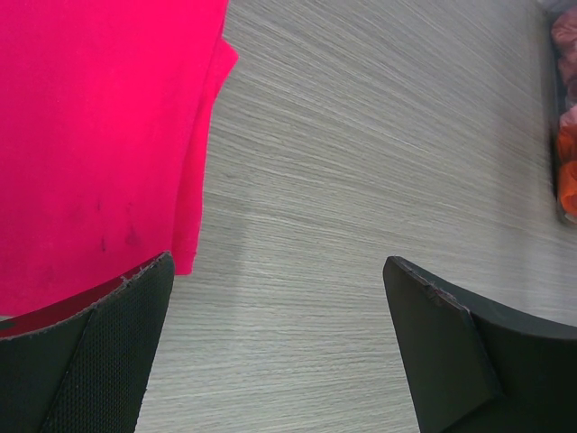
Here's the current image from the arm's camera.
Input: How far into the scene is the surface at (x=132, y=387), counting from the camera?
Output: roughly 0.107 m
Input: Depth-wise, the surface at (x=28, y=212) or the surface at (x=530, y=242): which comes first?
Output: the surface at (x=28, y=212)
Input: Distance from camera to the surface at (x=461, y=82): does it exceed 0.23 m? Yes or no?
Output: yes
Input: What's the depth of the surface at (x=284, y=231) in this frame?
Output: roughly 0.264 m
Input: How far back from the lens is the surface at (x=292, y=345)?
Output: roughly 0.257 m
